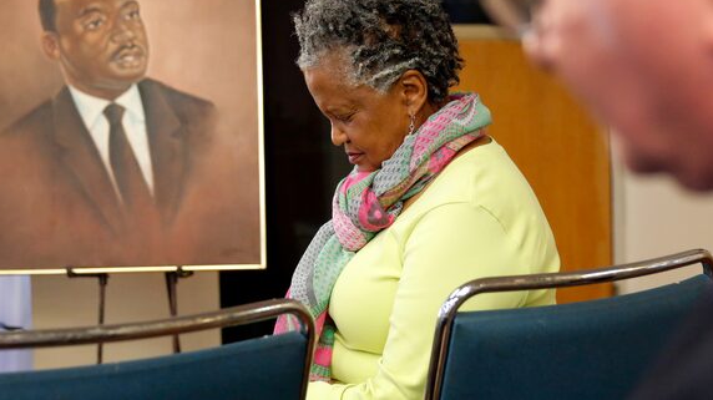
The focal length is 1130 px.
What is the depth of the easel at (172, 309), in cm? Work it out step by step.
Endpoints: (65, 272), (193, 272)
Real size ≈ 34.9 cm
Apparent size = 193 − 65 = 128 px
Distance from the camera = focal length × real size / apparent size = 1130 × 34.9 / 128 = 308.1 cm
